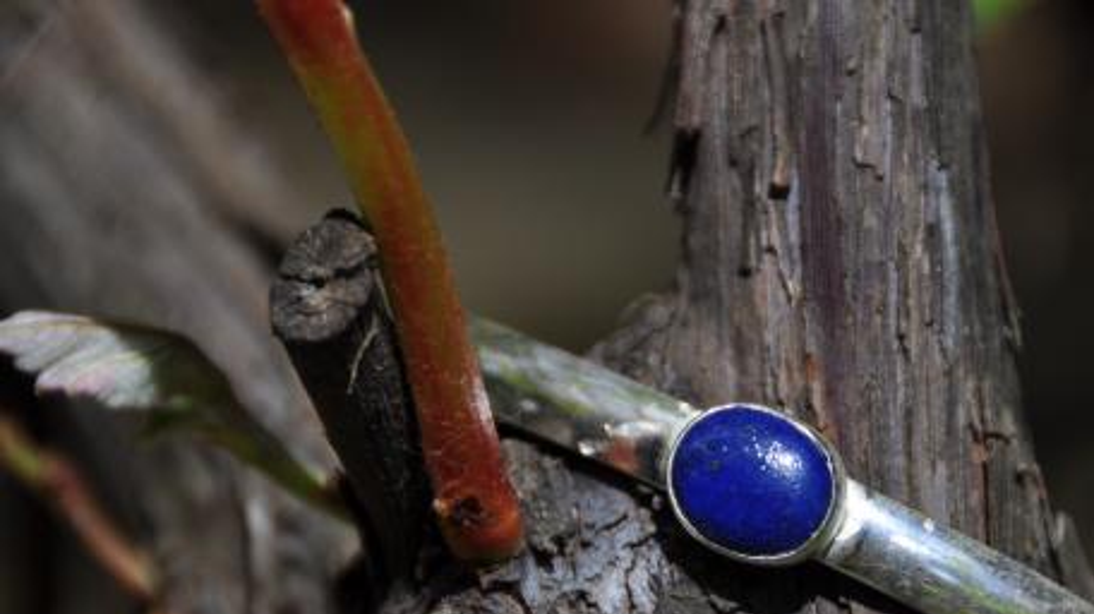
A gripper closing on the silver bezel setting needs an opening of about 1.2 cm.
The width across the wooden branch at (358, 382) works out to 0.7 cm.
A grasp on the oval blue stone requires a jaw opening of about 1.1 cm.
